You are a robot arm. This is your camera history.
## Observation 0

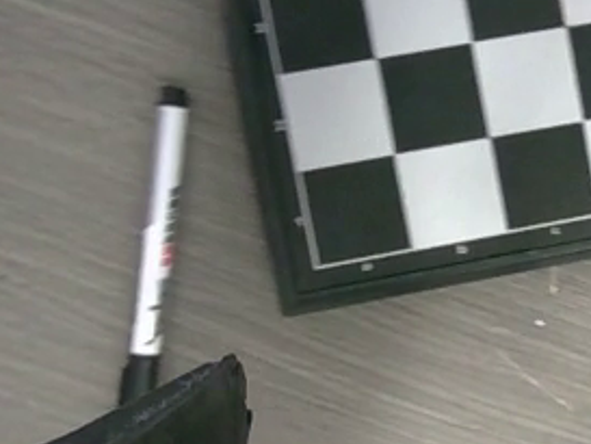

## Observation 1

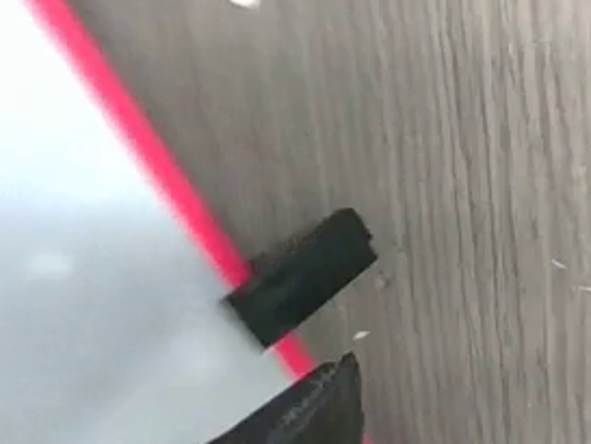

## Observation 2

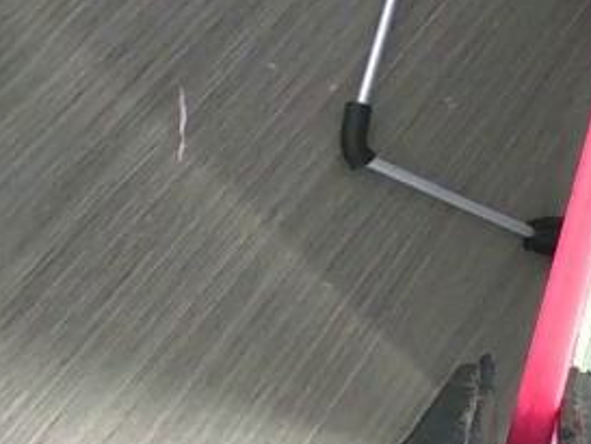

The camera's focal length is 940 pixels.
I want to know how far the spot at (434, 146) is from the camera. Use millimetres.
395 mm
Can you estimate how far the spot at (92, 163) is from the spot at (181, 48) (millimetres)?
52 mm
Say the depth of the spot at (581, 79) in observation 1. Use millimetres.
200 mm
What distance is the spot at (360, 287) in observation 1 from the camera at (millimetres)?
220 mm
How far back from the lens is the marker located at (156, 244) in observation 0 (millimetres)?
370 mm
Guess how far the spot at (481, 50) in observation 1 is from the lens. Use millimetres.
201 mm
